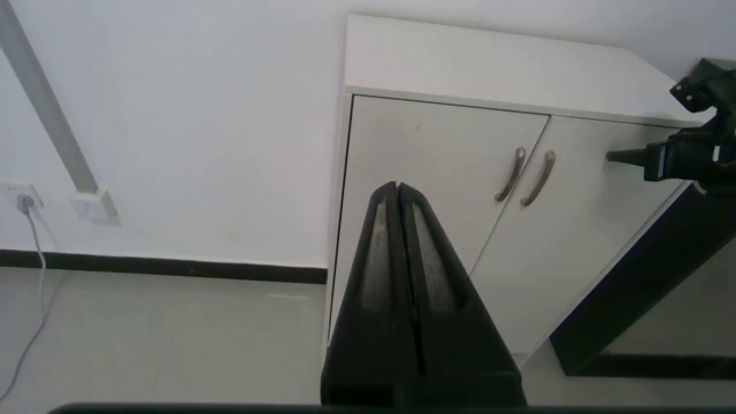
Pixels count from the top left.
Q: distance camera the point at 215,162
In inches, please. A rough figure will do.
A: The depth is 34 inches.
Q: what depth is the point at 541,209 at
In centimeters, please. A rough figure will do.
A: I'd say 59 centimeters.
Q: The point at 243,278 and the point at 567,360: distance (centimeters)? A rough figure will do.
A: Approximately 97 centimeters.
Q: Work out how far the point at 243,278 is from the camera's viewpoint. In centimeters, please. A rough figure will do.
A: Approximately 115 centimeters.
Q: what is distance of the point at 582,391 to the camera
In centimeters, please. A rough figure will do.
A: About 106 centimeters.
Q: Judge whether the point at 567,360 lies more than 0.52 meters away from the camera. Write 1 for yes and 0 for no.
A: 1
